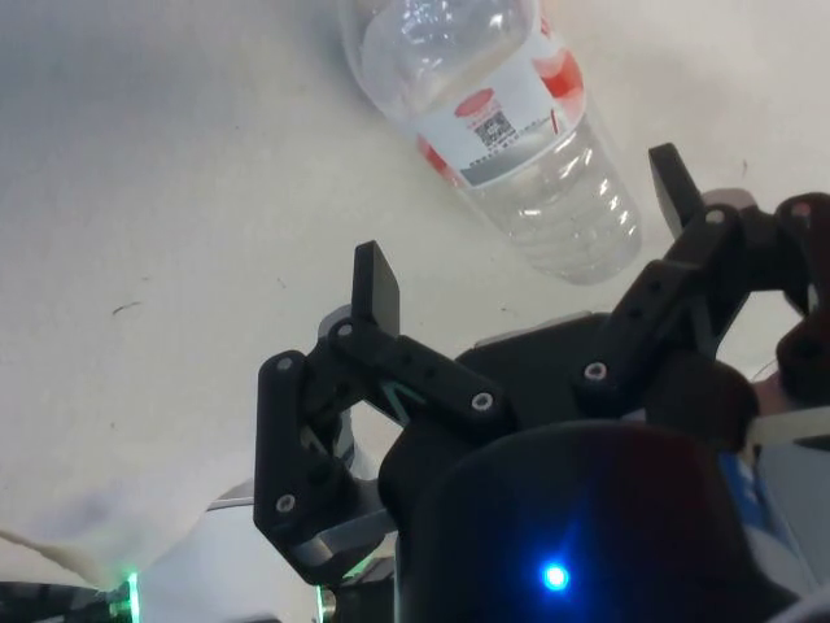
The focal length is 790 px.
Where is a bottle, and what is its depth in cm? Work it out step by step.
Pixel: (476, 78)
Edge pixels: (432, 164), (580, 73)
Size in pixels = √((580 − 432)² + (164 − 73)²) = 174 px
Physical size ≈ 6.1 cm
Depth = focal length × physical size / size in pixels = 790 × 6.1 / 174 = 27.7 cm
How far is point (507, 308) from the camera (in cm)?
49.8
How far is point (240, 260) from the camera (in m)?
0.391
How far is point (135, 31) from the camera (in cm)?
27.4
